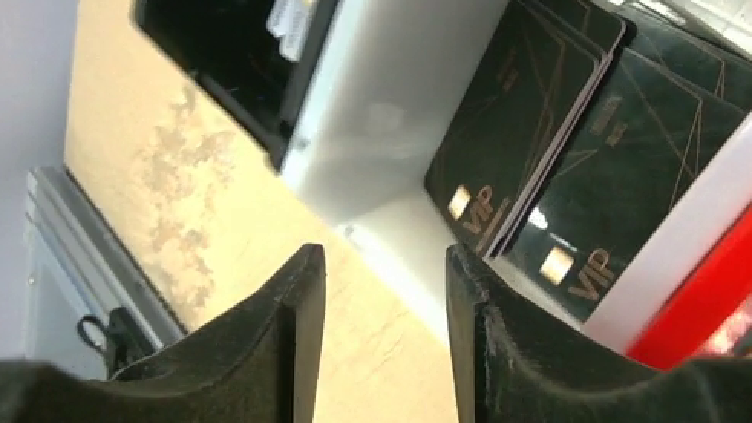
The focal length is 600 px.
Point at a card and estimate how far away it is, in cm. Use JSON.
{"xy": [651, 129], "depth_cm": 18.3}
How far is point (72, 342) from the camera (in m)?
0.608
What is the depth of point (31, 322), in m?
0.692
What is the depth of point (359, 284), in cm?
31.2
